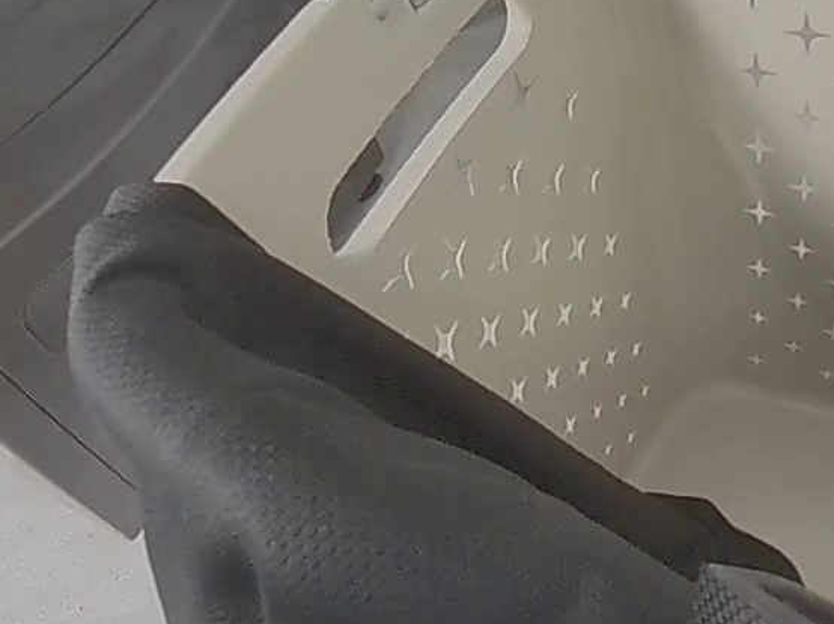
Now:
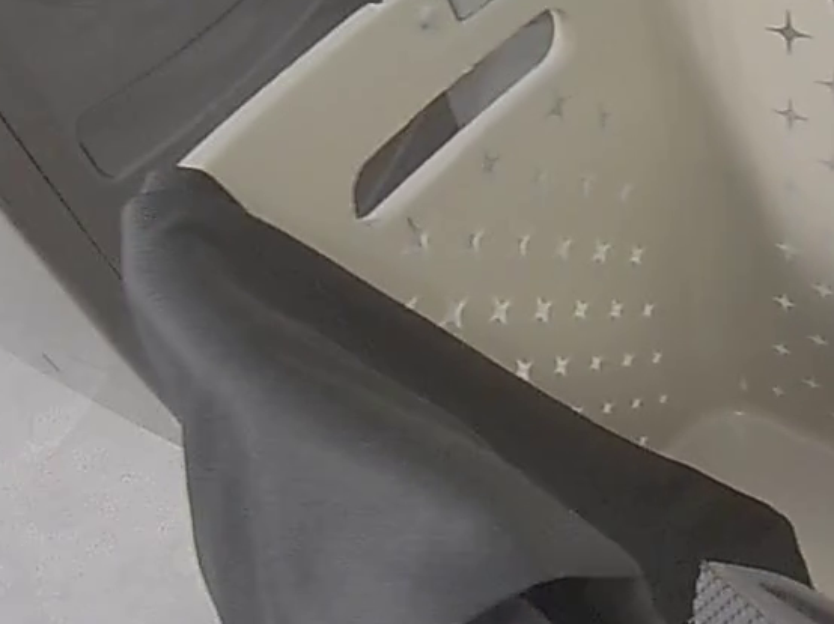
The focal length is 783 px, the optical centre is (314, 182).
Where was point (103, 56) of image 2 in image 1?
out of view
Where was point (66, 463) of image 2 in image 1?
out of view
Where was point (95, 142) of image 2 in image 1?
out of view
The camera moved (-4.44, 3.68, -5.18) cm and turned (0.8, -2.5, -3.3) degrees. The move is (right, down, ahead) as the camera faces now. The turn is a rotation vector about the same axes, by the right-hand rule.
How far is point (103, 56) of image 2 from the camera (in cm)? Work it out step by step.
Same point in image 1: out of view, so can't triangulate
Estimated depth ≈ 42.6 cm
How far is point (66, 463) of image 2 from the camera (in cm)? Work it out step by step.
Same point in image 1: out of view, so can't triangulate
Estimated depth ≈ 63.1 cm
